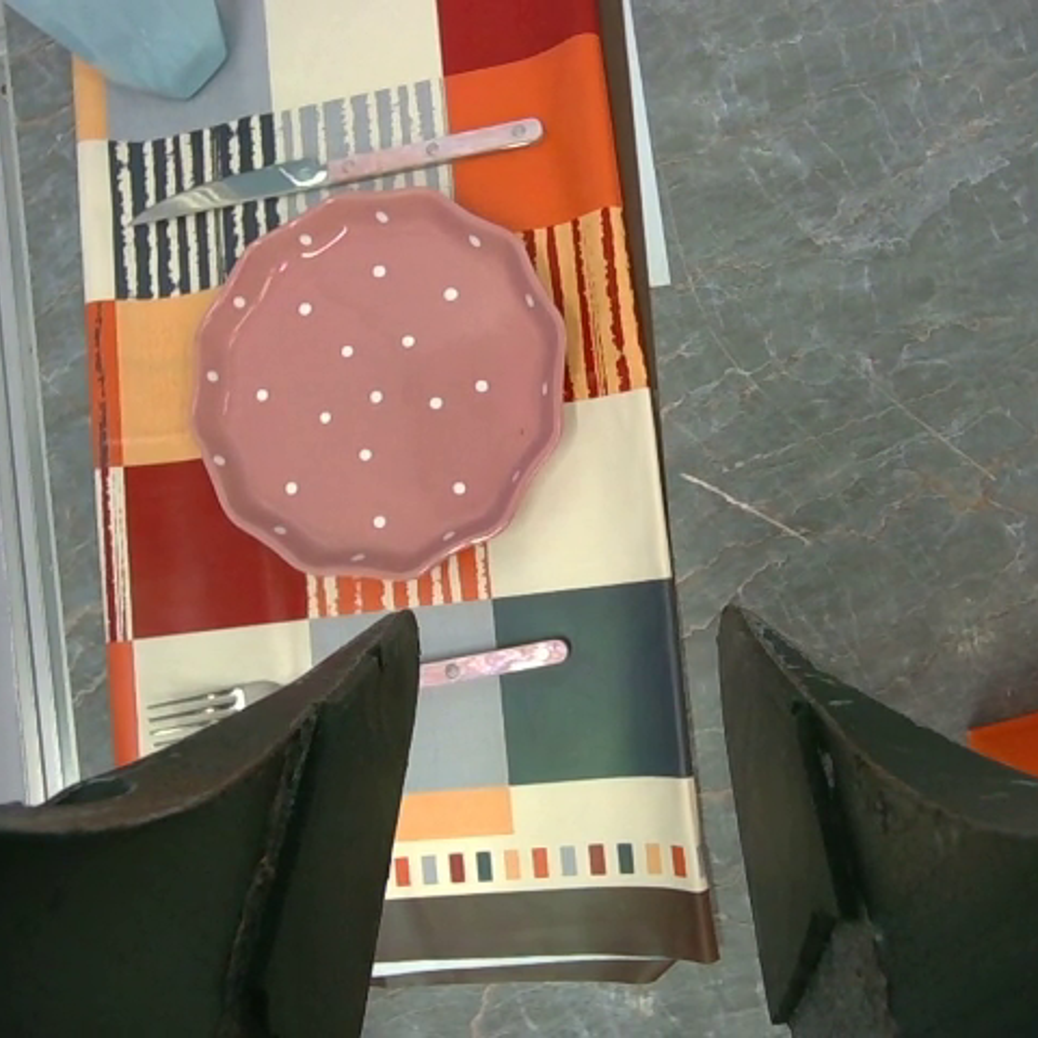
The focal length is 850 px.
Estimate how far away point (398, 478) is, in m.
0.426
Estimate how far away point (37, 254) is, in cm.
48.1
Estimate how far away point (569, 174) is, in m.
0.428
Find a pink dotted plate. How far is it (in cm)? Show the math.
Position in the image: (379, 401)
Edges: (379, 193), (379, 576)
Span in the image = 576 - 193 = 383 px
Real span ≈ 19.3 cm
Distance from the camera = focal length × real span / span in the image = 850 × 19.3 / 383 = 42.8 cm
